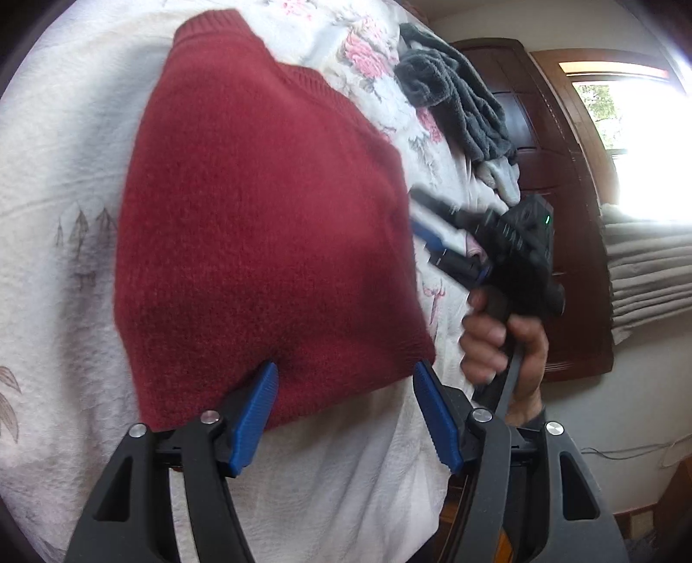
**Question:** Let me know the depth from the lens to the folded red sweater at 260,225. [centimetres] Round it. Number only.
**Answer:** 12

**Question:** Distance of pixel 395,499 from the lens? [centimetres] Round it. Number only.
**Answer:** 25

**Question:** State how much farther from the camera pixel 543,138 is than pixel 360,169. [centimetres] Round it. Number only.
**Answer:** 55

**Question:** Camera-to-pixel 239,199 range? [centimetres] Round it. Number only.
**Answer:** 11

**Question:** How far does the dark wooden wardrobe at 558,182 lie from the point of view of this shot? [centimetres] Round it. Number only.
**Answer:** 75

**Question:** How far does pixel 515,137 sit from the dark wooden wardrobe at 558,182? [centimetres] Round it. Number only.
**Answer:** 26

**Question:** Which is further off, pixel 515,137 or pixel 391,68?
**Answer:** pixel 515,137

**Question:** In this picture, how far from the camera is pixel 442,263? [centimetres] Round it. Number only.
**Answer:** 24

